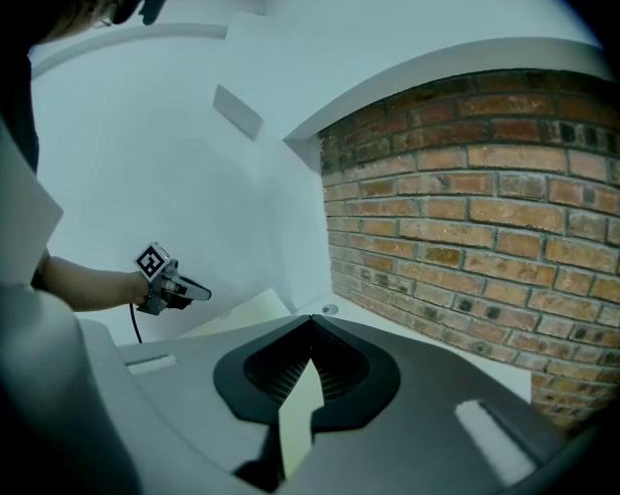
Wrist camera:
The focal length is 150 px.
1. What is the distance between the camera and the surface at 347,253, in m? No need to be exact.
Depth: 0.57m.
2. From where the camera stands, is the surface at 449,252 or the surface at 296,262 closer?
The surface at 449,252.
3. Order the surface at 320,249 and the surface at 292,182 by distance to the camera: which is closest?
The surface at 292,182 sits closer.
